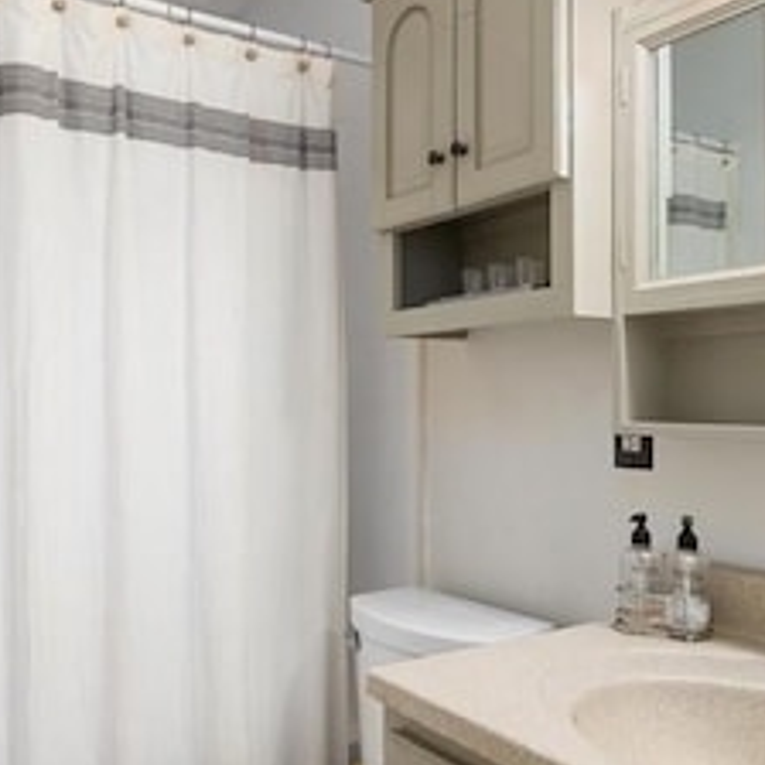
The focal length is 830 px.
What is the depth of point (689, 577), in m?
1.242
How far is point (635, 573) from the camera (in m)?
1.306
